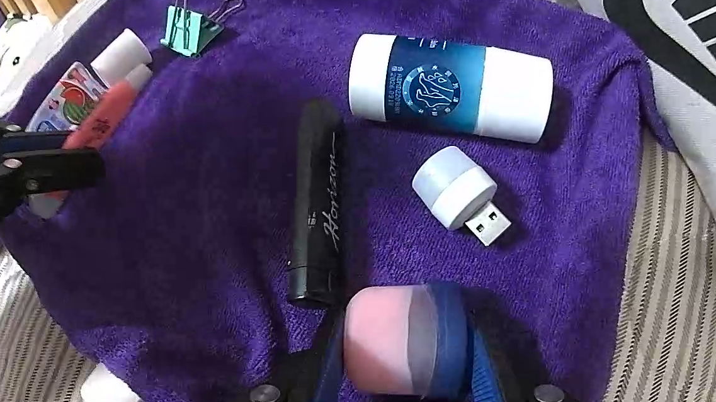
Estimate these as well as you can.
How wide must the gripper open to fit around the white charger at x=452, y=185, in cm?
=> About 2.2cm
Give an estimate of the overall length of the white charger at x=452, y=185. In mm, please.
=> About 34mm
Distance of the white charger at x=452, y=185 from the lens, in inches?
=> About 4.9in
